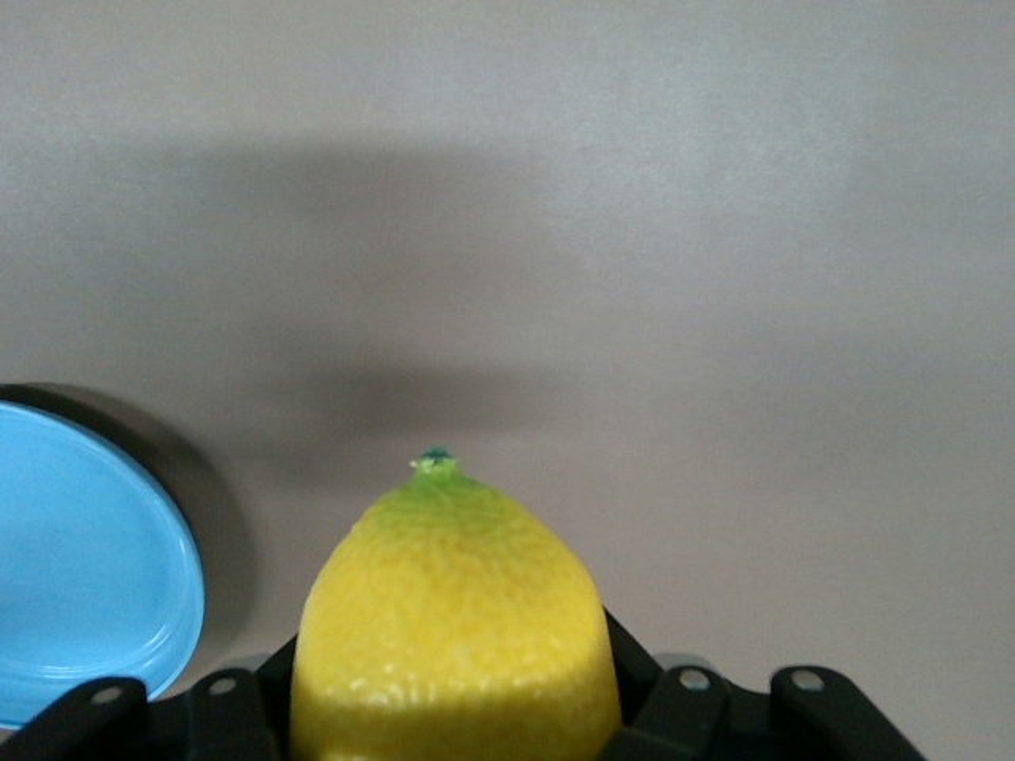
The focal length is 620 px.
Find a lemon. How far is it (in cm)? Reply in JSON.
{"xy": [452, 642], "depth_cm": 9.2}
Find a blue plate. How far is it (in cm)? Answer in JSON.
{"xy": [100, 563], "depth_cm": 32.7}
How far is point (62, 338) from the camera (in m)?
0.29
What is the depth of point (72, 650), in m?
0.34
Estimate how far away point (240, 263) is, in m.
0.28
